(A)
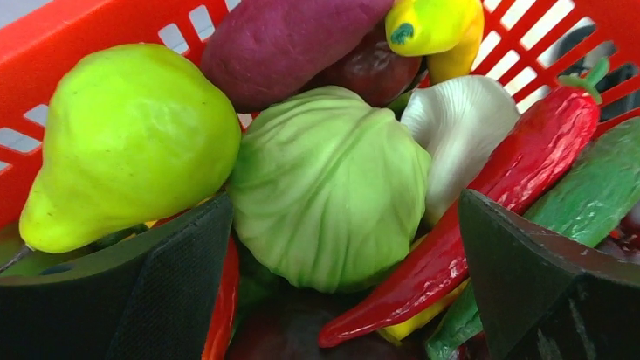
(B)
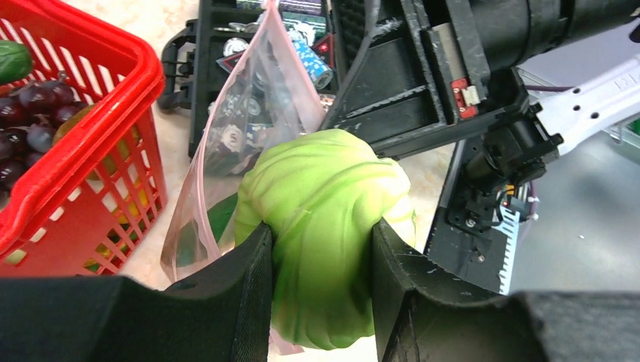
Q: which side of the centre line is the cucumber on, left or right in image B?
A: left
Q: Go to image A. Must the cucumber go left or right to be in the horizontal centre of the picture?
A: left
